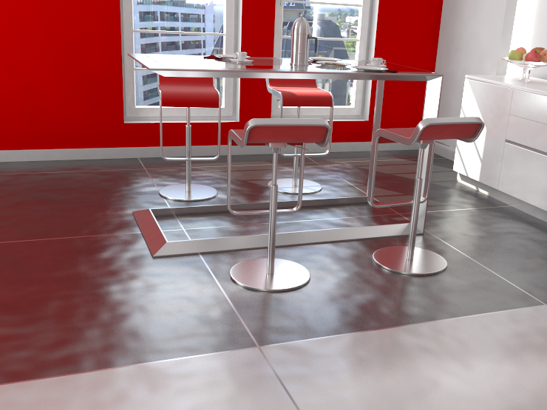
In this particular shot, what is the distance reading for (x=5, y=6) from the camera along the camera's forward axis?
16.7 ft

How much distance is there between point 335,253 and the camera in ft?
12.3

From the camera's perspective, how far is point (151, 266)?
346 centimetres

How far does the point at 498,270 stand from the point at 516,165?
136 centimetres

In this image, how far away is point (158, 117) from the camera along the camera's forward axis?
5831 millimetres

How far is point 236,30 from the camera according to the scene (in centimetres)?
583

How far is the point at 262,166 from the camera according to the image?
5638 millimetres

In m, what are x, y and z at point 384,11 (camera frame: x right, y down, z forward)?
(1.03, -1.79, 6.09)

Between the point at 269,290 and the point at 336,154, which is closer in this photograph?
the point at 269,290

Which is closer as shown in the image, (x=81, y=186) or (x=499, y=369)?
(x=499, y=369)

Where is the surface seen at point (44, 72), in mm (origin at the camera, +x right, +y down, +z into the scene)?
(-1792, -1042, 5313)

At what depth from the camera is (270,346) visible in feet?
8.84

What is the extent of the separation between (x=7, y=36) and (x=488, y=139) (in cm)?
375

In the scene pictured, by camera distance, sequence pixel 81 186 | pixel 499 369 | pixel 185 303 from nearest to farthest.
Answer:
pixel 499 369
pixel 185 303
pixel 81 186

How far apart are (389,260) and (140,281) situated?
1362 millimetres

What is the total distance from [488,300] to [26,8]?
403 centimetres

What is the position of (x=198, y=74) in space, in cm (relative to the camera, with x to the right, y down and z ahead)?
(-38, -67, 342)

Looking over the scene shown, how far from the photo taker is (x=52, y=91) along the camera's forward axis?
5.37 meters

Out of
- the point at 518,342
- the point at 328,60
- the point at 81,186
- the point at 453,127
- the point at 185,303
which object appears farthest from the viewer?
the point at 81,186

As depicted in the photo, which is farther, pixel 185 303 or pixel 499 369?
pixel 185 303

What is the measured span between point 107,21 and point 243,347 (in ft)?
11.7

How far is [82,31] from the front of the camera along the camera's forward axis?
5.31 meters

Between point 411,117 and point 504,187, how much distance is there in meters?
1.89
